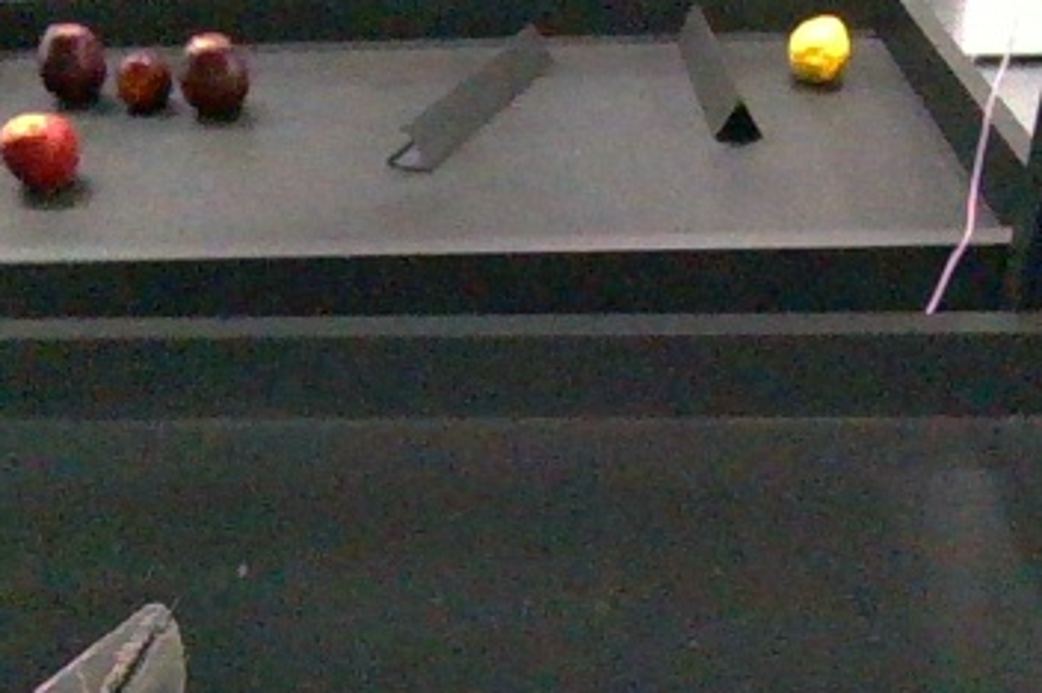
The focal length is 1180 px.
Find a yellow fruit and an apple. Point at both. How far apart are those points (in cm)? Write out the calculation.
Yellow fruit: pixel (821, 39), depth ≈ 137.2 cm
Apple: pixel (39, 143), depth ≈ 115.8 cm
Difference across the image ≈ 83.3 cm
Depth difference = 137.2 - 115.8 = 21.4 cm
Distance = √(difference across the image² + depth difference²) = √(83.3² + 21.4²) = 86.0 cm
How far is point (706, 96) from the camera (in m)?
1.331
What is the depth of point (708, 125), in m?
1.300
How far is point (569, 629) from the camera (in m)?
0.665
